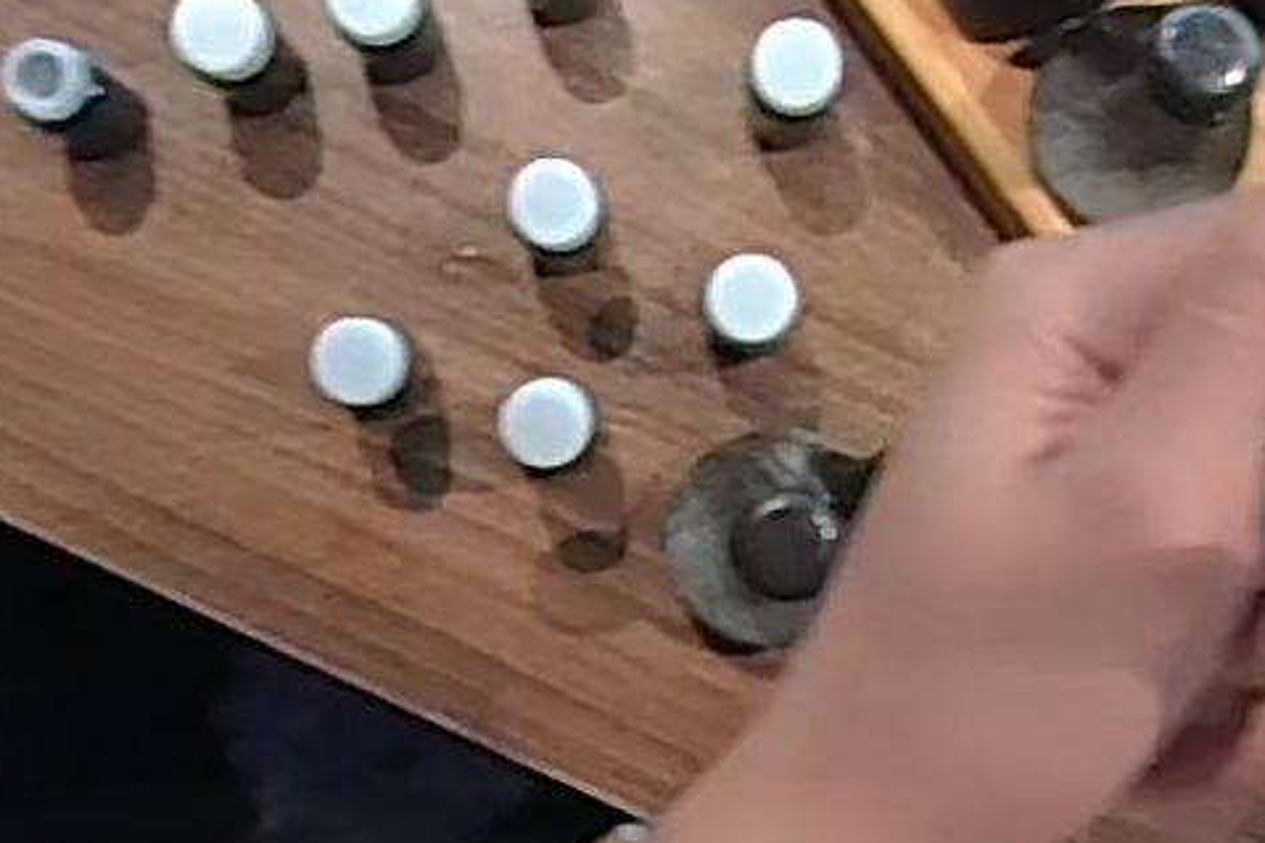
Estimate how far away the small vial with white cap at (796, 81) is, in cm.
54.3
